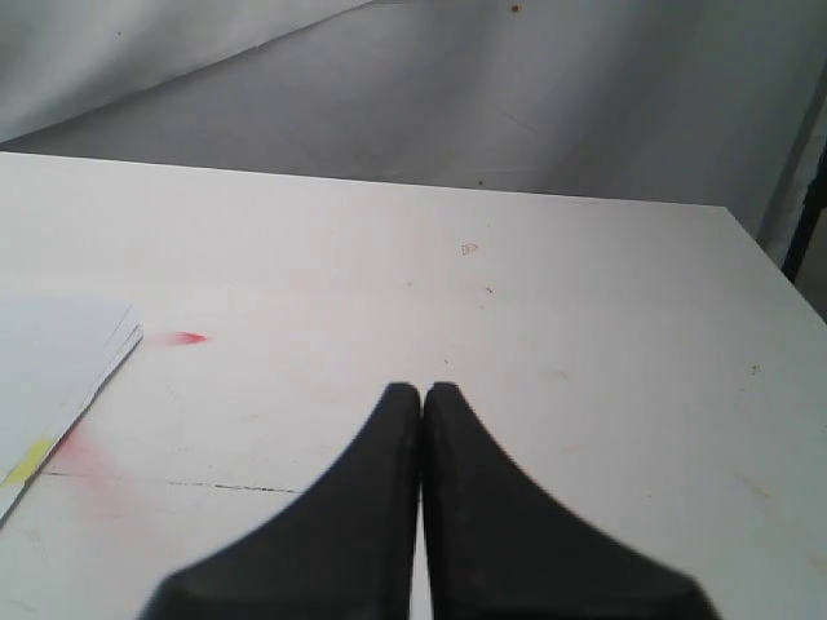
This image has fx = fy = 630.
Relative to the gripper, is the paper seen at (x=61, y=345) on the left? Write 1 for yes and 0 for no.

1

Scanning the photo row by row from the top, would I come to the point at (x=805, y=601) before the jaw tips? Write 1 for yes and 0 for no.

0.

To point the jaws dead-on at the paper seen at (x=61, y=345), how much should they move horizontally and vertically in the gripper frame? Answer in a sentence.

The in-plane displacement from the gripper axis to the paper seen at (x=61, y=345) amounts to 22.4 centimetres left and 10.8 centimetres down.

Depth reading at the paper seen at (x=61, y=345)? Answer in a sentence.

In this image, the depth of the paper seen at (x=61, y=345) is roughly 41.3 centimetres.

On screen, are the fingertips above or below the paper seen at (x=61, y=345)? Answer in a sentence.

In the camera image, the fingertips are below the paper seen at (x=61, y=345).

